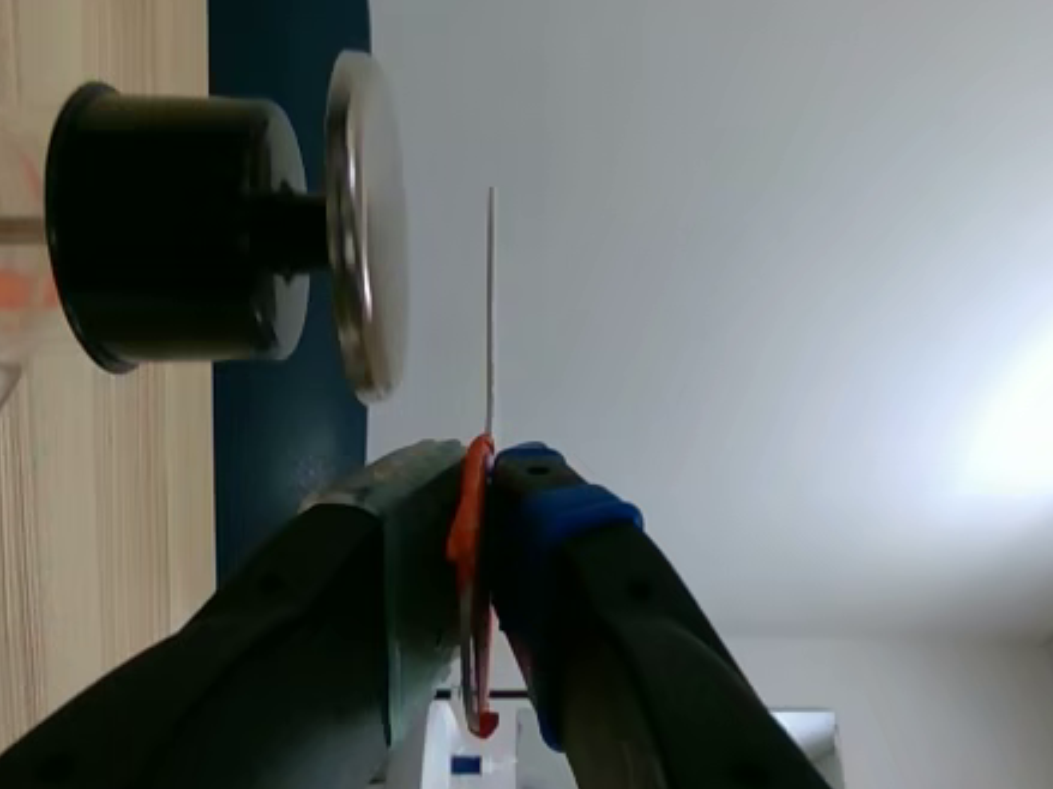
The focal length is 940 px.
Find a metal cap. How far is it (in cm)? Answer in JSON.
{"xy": [365, 229], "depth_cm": 11.5}
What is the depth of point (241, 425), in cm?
55.4
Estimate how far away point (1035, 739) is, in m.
2.532
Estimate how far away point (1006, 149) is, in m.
1.131
